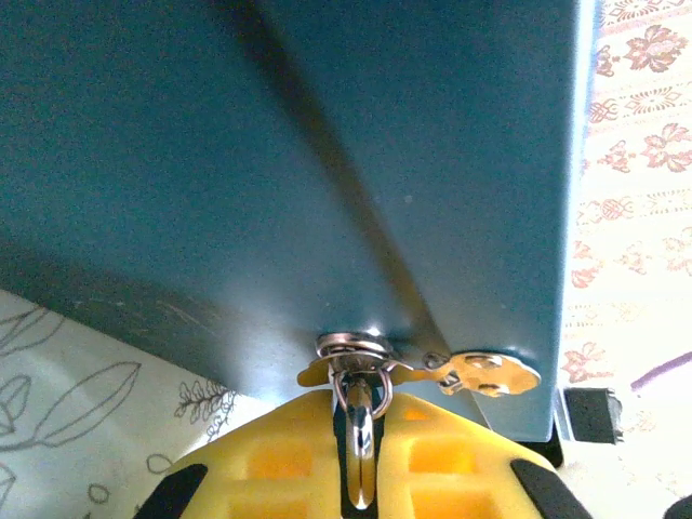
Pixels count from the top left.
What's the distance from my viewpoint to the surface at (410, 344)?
About 7.1 cm
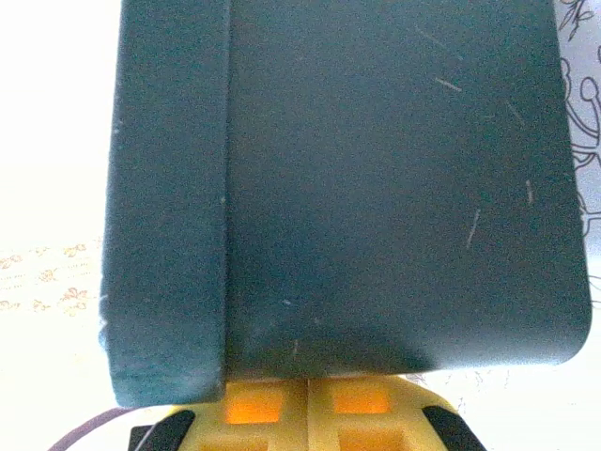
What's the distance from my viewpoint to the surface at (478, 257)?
About 6.2 cm
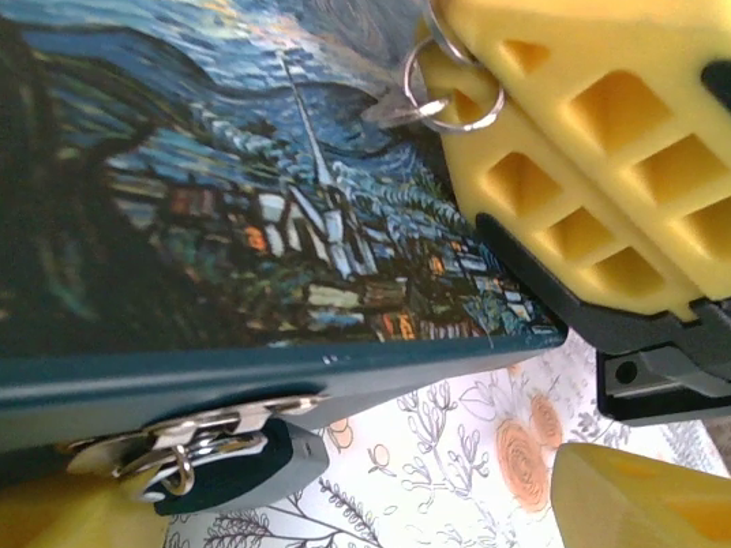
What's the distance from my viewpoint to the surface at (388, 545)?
About 15.0 cm
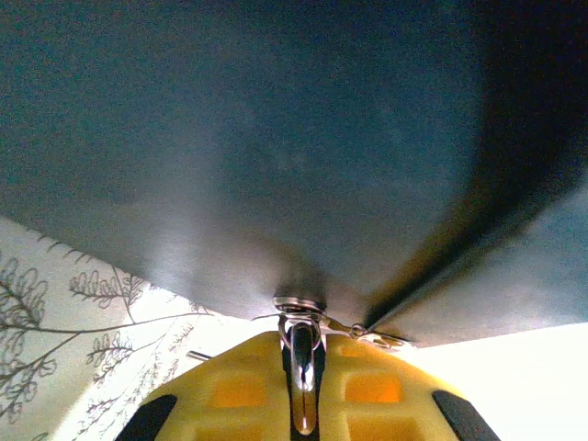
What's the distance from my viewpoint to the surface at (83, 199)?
About 5.1 cm
